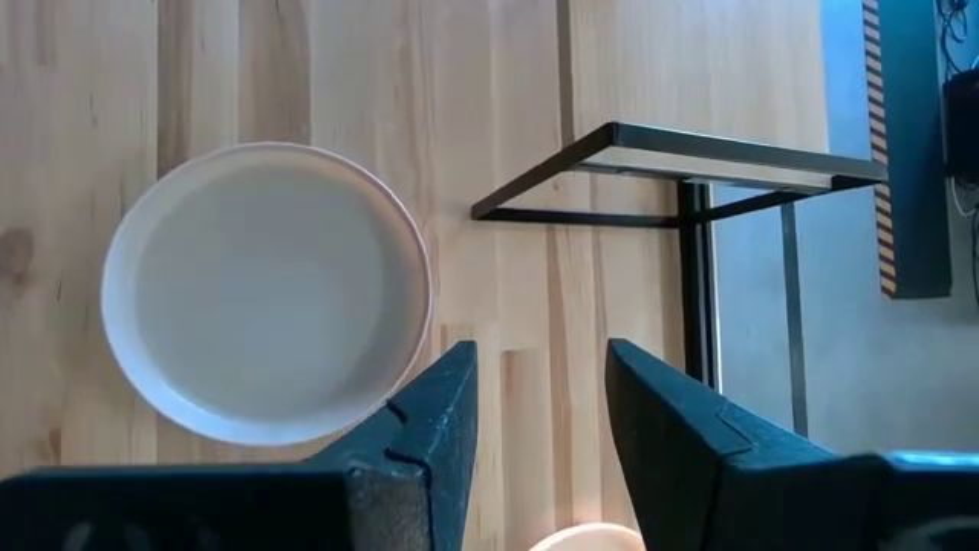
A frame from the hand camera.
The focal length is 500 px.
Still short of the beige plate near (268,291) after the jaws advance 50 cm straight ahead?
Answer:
no
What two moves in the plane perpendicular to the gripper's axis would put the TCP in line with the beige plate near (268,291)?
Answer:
Move 16.0 cm to the left and 6.5 cm down.
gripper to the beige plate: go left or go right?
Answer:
Easy: left.
